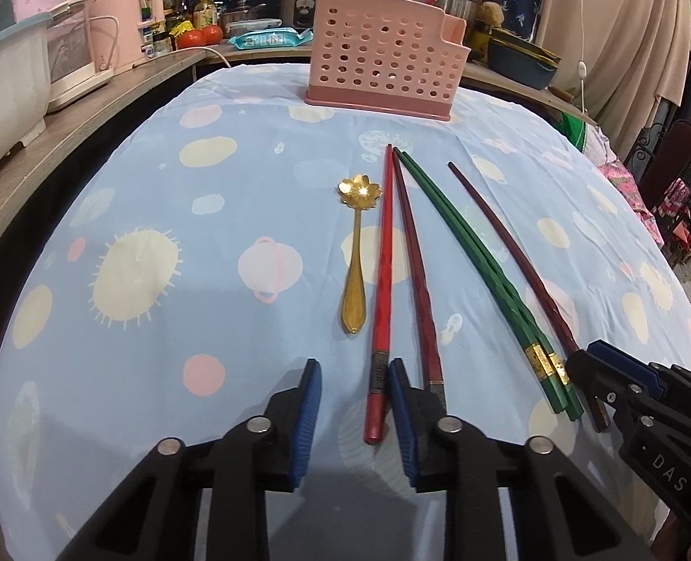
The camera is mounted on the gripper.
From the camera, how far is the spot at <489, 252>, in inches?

6.9

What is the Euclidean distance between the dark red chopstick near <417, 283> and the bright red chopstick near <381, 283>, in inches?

0.8

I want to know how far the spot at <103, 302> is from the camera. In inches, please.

5.1

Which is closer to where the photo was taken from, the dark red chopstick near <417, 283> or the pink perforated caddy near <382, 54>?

dark red chopstick

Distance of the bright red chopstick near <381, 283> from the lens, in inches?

6.1

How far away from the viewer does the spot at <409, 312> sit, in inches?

5.8

